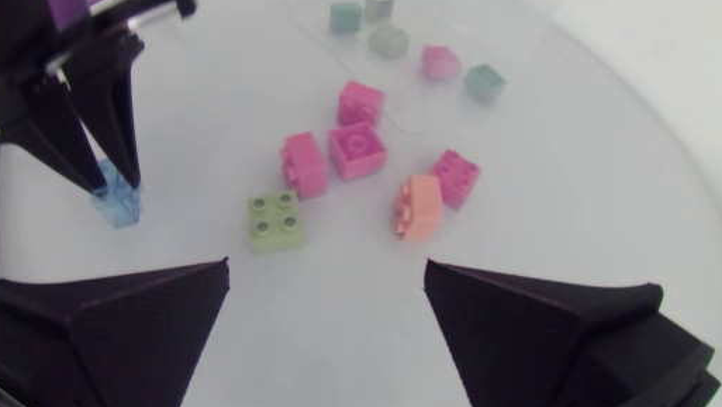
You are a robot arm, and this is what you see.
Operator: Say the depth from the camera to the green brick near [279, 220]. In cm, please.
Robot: 18.3 cm.
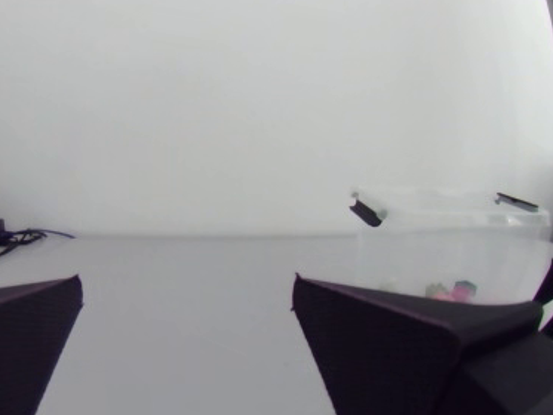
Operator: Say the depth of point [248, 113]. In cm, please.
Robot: 75.0 cm.
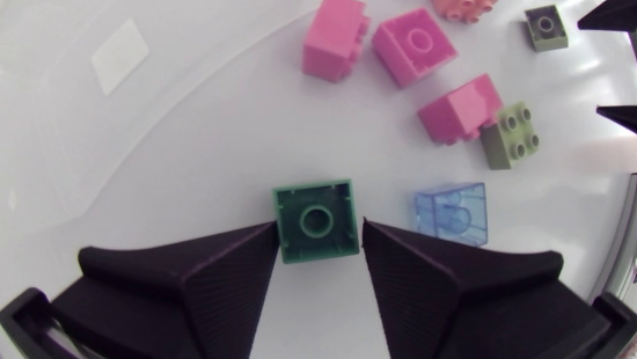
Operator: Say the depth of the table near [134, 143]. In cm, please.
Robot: 11.9 cm.
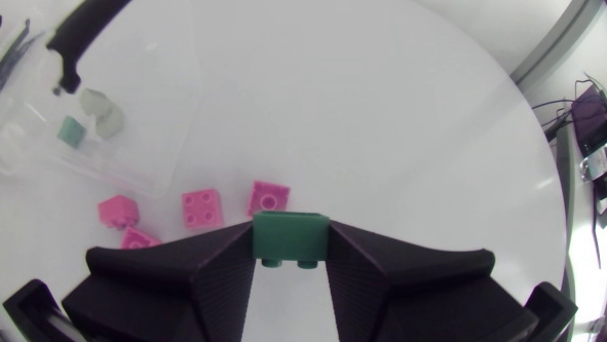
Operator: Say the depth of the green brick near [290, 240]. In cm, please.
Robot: 8.9 cm.
